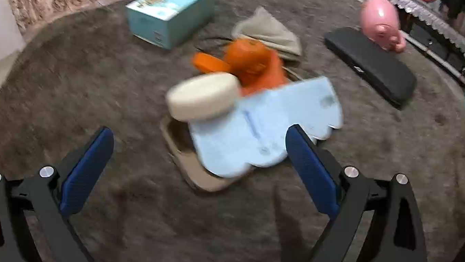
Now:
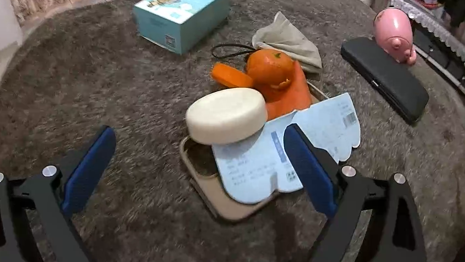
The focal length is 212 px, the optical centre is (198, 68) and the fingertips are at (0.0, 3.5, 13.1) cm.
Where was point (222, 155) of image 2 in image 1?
[199, 132]
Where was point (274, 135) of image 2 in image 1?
[247, 114]
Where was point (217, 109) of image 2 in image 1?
[193, 90]
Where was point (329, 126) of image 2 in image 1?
[304, 106]
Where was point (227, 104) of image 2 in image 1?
[202, 85]
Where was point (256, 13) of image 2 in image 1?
[240, 10]
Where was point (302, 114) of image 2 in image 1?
[275, 95]
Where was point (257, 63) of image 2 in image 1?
[233, 52]
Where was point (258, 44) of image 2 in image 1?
[237, 35]
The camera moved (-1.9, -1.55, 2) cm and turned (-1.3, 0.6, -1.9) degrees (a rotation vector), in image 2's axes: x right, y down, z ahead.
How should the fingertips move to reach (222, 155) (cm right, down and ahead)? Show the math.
Same point in image 1: (199, 132)
Lens distortion: too large to triangulate
Depth ≈ 13.7 cm
Right of the camera ≈ 1.7 cm
Down from the camera ≈ 6.0 cm
From the fingertips = (right, down, depth) - fingertips = (1.7, 6.0, 13.7) - (0.0, 3.5, 13.1) = (1.7, 2.5, 0.6) cm
Is that point where the fingertips would close? no
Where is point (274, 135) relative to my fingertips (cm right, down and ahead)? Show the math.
Same point in image 1: (247, 114)
Lens distortion: too large to triangulate
Depth ≈ 13.6 cm
Right of the camera ≈ 5.3 cm
Down from the camera ≈ 4.7 cm
From the fingertips = (right, down, depth) - fingertips = (5.3, 4.7, 13.6) - (0.0, 3.5, 13.1) = (5.3, 1.2, 0.5) cm
Is that point where the fingertips would close? no
